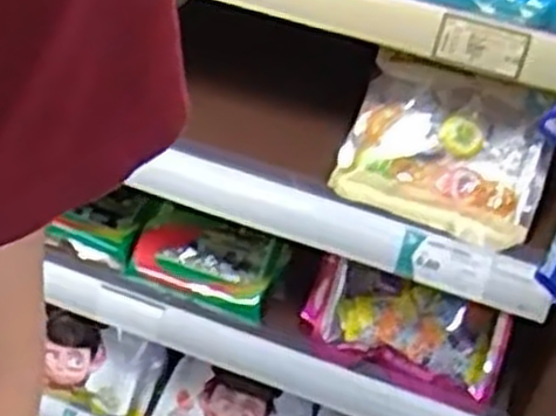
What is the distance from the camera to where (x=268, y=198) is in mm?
780

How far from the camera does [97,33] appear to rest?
30.7 centimetres

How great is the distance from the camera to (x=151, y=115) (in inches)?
14.15

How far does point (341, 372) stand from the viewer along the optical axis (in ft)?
2.922

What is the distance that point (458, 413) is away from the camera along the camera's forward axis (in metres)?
0.874

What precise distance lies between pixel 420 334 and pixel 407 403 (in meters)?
0.065

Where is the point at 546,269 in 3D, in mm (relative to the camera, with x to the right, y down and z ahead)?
(185, 41, 683)

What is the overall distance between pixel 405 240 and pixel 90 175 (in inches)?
17.64

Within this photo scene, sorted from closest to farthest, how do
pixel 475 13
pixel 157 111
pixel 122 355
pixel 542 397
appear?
1. pixel 157 111
2. pixel 475 13
3. pixel 542 397
4. pixel 122 355

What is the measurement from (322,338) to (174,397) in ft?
0.781

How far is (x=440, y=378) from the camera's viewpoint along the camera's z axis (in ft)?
2.851

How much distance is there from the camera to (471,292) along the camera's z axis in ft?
2.483

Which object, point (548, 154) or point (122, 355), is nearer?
point (548, 154)

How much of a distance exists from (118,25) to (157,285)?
0.631 meters

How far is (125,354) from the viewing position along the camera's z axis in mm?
1072

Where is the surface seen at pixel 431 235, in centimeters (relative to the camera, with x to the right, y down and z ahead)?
(11.8, 2.0, 74.9)

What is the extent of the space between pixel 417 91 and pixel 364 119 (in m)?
0.050

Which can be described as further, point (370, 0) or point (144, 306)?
point (144, 306)

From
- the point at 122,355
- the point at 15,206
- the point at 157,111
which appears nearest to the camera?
the point at 15,206

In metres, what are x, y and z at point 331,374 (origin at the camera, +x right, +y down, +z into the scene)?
(0.048, 0.152, 0.892)

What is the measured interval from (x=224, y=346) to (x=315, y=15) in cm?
34.2

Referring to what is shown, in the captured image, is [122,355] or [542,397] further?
[122,355]

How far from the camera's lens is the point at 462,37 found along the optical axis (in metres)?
0.685
